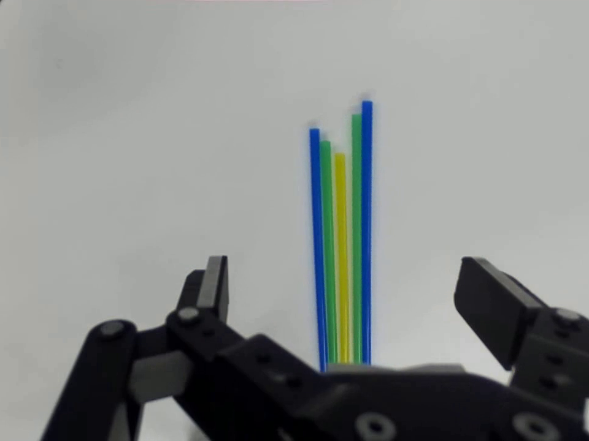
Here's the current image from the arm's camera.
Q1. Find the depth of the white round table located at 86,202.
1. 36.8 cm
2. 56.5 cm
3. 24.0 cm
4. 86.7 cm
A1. 1

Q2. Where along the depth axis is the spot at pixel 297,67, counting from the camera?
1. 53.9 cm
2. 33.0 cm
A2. 2

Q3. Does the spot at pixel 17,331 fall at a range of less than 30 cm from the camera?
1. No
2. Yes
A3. 1

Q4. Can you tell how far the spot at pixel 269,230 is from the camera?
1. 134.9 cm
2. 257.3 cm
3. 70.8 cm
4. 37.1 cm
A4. 4

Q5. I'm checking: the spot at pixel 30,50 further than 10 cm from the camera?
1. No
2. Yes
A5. 2

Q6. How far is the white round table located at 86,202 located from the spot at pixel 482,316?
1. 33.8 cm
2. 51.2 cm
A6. 1

